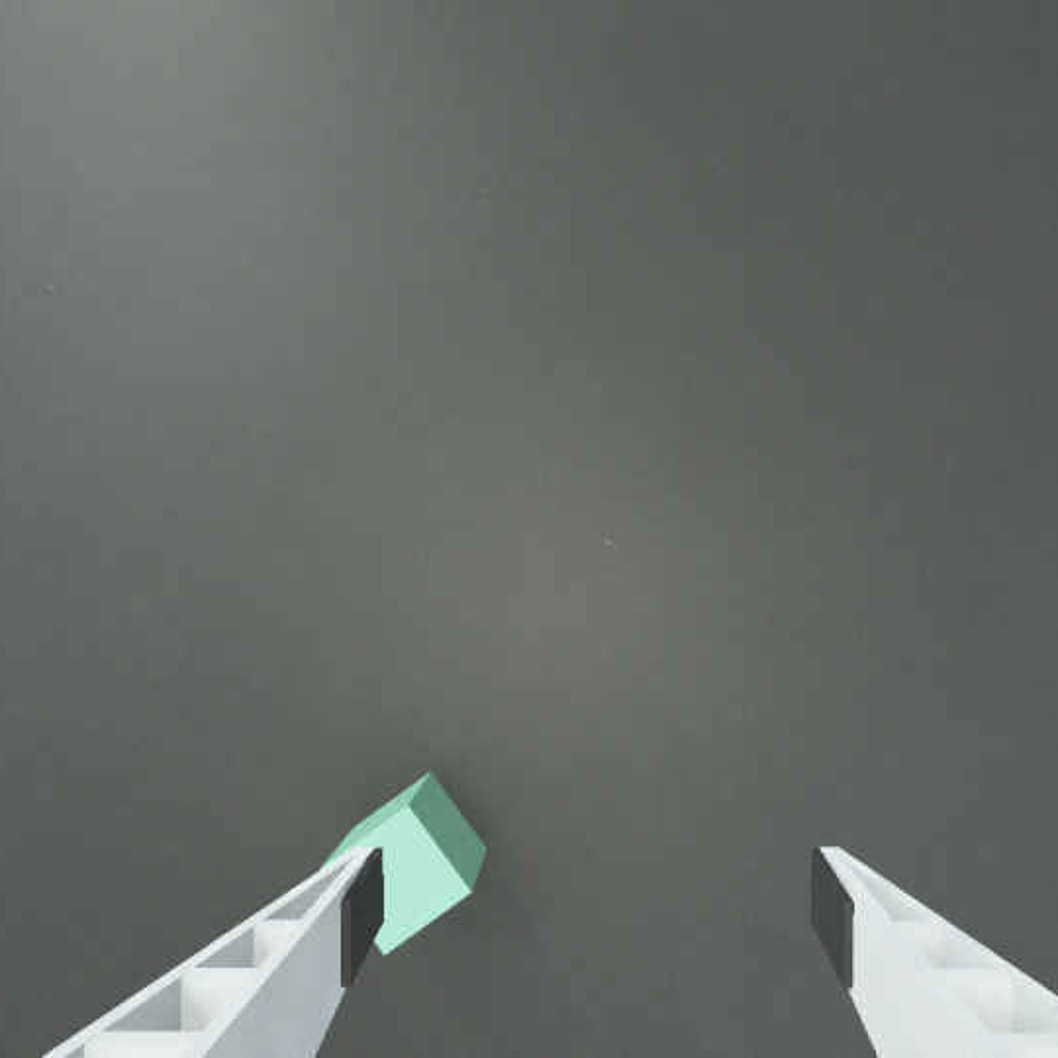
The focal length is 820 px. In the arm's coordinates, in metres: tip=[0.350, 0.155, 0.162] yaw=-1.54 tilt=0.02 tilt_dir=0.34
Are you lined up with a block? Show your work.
Block: pixel (418, 859)
Spot straight below the gripper: (601, 692)
Error right in the image ≈ -0.056 m
Error up in the image ≈ -0.044 m
Image right, in the arm's axes = (cos(yaw), sin(yaw)) = (cos(-1.54), sin(-1.54)) = (0.031, -1.000)
Image up, in the arm's axes = (-sin(yaw), cos(yaw)) = (1.000, 0.031)
Move = error right × image right + error up × image up = -0.056 × (0.031, -1.000) + (-0.044) × (1.000, 0.031) = (-0.046, 0.055) m
Target = tip + move = (0.350, 0.155) + (-0.046, 0.055) = (0.304, 0.210) m
Length of the move = √((-0.046)² + 0.055²) = 0.072 m
Lined up (within 0.02 m)? 0.072 ≥ 0.02, so no
